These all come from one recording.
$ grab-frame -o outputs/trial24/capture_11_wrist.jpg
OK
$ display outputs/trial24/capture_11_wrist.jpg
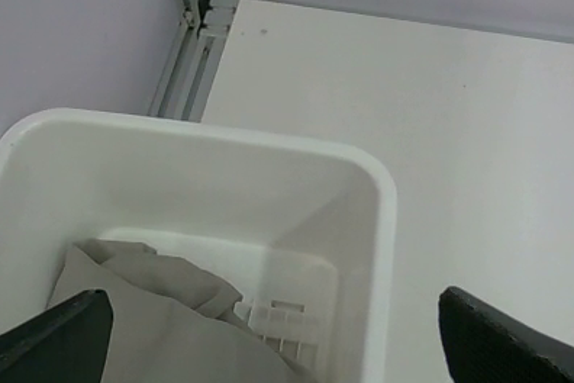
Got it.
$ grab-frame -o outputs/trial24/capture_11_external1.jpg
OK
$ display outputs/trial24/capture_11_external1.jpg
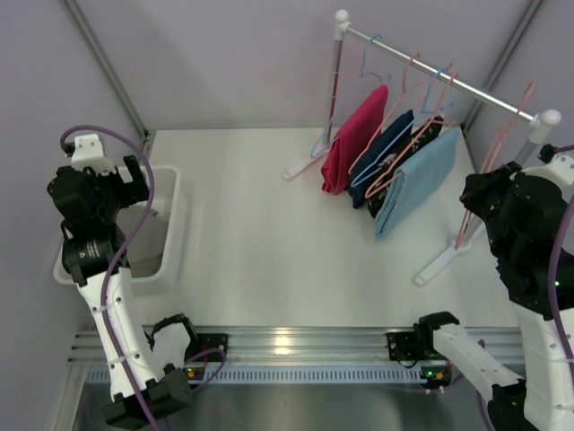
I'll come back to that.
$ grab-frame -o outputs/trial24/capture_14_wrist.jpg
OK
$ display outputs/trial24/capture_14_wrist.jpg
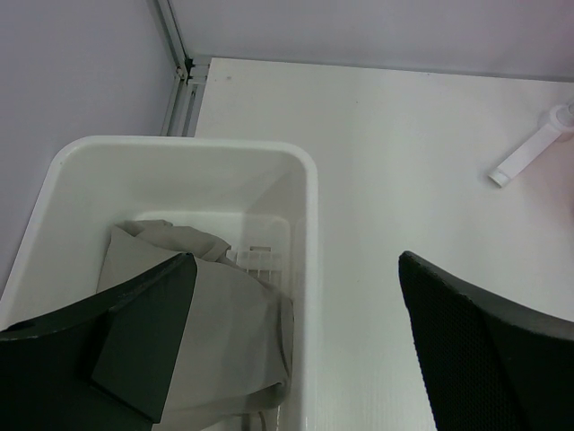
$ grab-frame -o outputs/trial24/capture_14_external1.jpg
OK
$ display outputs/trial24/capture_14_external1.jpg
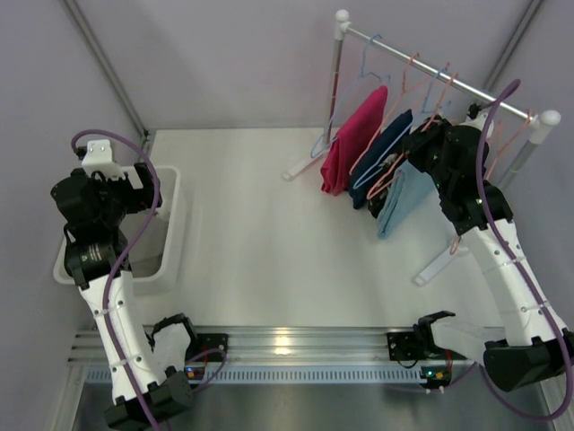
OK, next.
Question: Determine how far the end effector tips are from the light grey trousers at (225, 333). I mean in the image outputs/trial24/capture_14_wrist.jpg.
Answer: 9.5 inches.

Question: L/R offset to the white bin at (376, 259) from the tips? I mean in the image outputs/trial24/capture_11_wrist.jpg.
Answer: 2.6 inches to the right.

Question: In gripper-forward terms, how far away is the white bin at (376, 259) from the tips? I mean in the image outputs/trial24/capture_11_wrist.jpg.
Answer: 5.1 inches.

